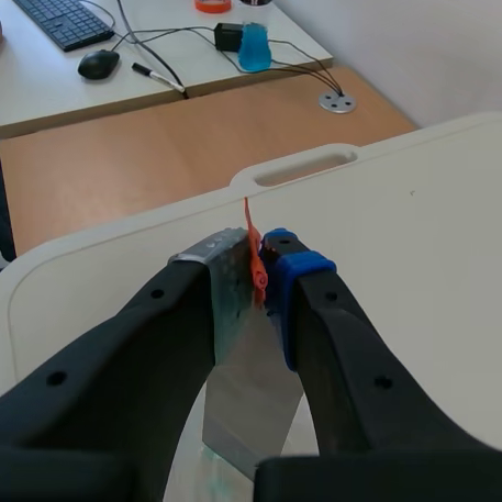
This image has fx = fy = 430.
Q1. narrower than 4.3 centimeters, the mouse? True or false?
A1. false

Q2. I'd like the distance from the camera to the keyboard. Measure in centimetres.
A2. 96.3

